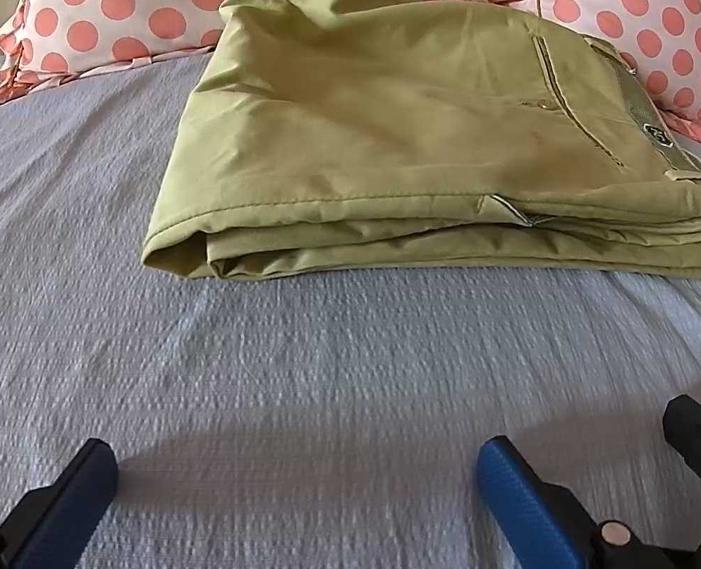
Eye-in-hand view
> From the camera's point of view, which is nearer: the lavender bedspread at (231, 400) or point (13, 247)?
the lavender bedspread at (231, 400)
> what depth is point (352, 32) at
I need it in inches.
9.5 inches
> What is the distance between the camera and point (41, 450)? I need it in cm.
9.7 centimeters
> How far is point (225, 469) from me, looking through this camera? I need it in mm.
104 millimeters
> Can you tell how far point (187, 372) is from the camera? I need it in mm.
122 millimeters
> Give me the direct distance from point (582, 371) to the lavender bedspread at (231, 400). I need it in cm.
12.0 centimeters
